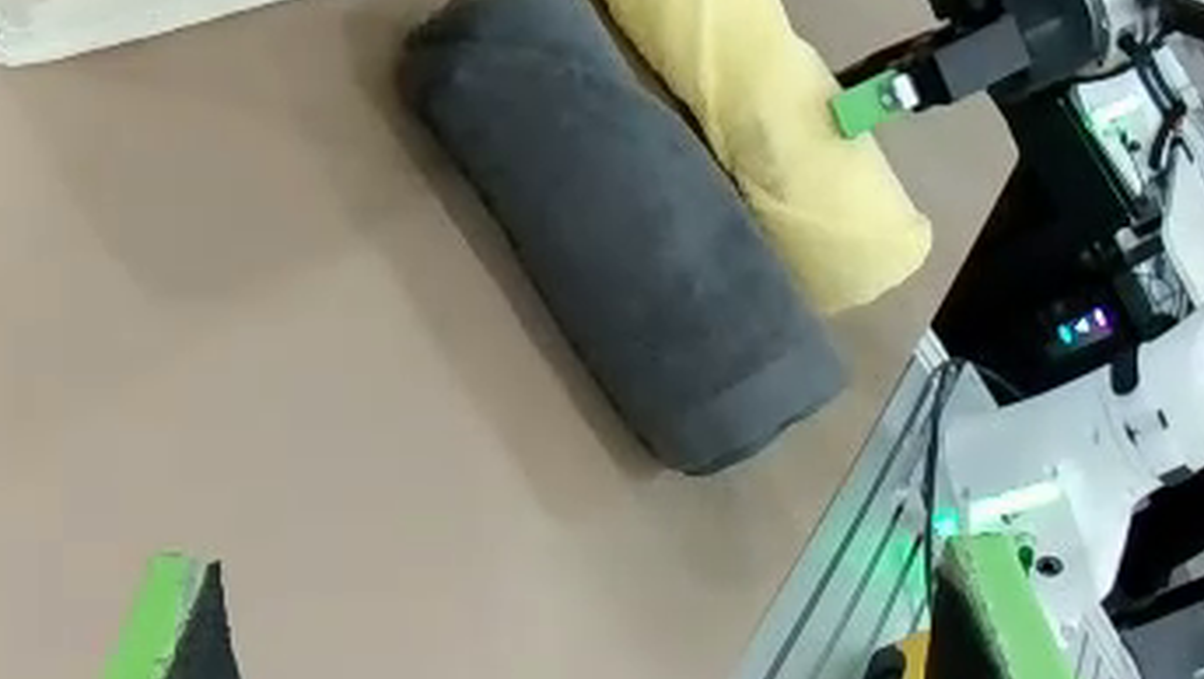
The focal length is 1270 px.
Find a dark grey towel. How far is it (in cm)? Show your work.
Location: (656, 274)
Edges: (530, 276), (707, 157)
Span in pixels = √((707 − 530)² + (276 − 157)²) = 213 px
Real span ≈ 8.3 cm
Distance from the camera = focal length × real span ÷ span in pixels = 1270 × 8.3 ÷ 213 = 49.5 cm
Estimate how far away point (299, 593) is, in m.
0.36
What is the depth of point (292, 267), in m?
0.42
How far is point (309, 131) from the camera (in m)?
0.46
